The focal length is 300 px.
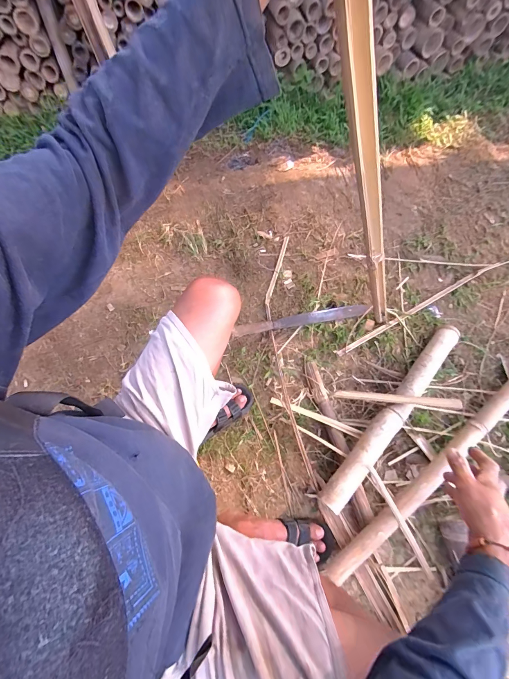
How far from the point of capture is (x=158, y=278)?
3.449ft

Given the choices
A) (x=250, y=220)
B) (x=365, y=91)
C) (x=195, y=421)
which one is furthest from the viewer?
(x=250, y=220)

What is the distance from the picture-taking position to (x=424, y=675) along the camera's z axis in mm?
277

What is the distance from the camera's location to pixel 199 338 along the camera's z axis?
50.4 cm

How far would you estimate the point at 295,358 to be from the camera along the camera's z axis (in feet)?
3.049

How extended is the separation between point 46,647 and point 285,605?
0.389m

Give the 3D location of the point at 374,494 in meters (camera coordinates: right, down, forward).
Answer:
(0.305, 0.393, 0.759)

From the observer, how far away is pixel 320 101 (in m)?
1.374

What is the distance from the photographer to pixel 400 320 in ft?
3.066

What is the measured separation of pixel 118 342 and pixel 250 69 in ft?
2.758

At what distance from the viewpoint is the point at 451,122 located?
135.6 centimetres

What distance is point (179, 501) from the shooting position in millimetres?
384

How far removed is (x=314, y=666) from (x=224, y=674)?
0.118 metres

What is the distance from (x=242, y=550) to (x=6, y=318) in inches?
19.30

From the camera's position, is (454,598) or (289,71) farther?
(289,71)

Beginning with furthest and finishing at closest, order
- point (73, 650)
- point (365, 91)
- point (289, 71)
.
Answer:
point (289, 71) → point (365, 91) → point (73, 650)

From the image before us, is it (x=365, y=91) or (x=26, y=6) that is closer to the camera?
(x=365, y=91)

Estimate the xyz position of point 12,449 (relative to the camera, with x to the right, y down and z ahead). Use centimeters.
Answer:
(-14.8, 6.7, 18.3)

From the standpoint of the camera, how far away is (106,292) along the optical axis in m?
1.041

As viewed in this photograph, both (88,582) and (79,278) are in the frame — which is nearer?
(88,582)

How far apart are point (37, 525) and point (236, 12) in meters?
0.402

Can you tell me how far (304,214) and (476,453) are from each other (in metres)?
0.961

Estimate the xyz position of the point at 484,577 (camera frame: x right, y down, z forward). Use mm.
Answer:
(247, 256, 321)
